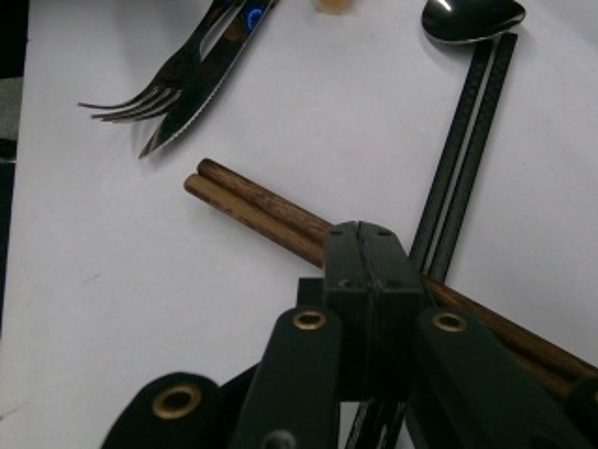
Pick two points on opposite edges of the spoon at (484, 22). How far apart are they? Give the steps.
Actual size: about 3.7 cm
Edges: (423, 22), (518, 22)
Size in the image = 518 - 423 = 95 px
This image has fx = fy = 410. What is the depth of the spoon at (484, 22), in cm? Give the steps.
Distance from the camera = focal length * actual size / size in the image = 410 * 3.7 / 95 = 16.0 cm
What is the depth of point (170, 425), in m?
0.050
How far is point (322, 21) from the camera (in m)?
0.195
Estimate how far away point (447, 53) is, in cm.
16.9
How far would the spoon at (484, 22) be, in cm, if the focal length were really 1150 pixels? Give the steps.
Distance from the camera = focal length * actual size / size in the image = 1150 * 3.7 / 95 = 44.8 cm
